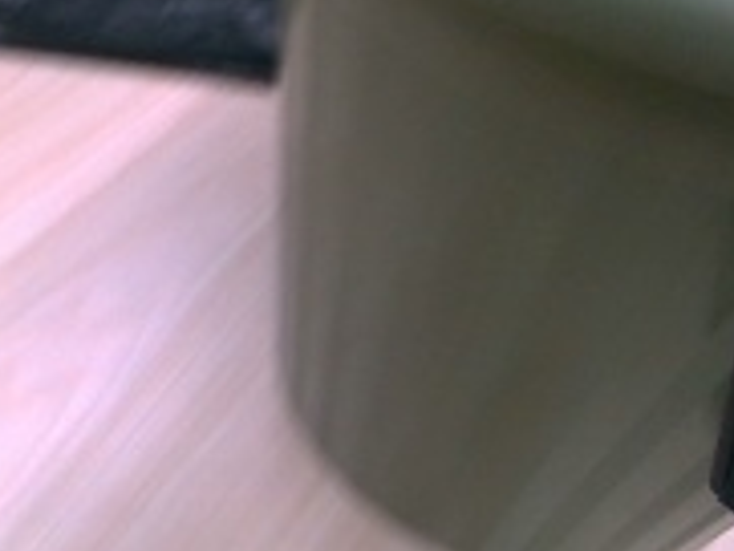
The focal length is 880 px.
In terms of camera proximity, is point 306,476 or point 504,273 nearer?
point 504,273

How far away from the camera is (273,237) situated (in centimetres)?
34.4

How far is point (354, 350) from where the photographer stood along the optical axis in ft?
0.743

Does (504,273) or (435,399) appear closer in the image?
(504,273)

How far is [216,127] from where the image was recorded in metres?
0.381

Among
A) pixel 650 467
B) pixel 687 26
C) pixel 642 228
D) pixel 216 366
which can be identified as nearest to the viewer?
pixel 687 26

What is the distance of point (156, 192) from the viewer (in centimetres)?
34.9

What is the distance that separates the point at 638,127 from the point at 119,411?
19.8 cm

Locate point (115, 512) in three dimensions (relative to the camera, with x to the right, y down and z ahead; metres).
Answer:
(-0.076, 0.072, 0.259)

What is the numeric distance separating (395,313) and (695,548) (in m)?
0.128

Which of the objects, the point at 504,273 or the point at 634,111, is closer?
the point at 634,111

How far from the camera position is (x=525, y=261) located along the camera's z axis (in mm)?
170

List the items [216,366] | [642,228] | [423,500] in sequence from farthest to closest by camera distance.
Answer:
[216,366]
[423,500]
[642,228]

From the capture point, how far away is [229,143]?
0.376 meters

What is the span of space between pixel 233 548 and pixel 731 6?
20.1 cm

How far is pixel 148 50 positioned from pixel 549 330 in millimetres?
294

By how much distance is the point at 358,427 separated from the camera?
0.250m

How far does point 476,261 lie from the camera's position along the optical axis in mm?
176

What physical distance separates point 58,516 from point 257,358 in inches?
3.40

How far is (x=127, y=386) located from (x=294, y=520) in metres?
0.071

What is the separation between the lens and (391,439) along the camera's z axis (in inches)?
9.45

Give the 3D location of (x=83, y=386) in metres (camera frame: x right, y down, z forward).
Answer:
(-0.095, 0.038, 0.284)

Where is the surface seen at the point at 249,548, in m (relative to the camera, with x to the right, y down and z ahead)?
(-0.035, 0.081, 0.260)
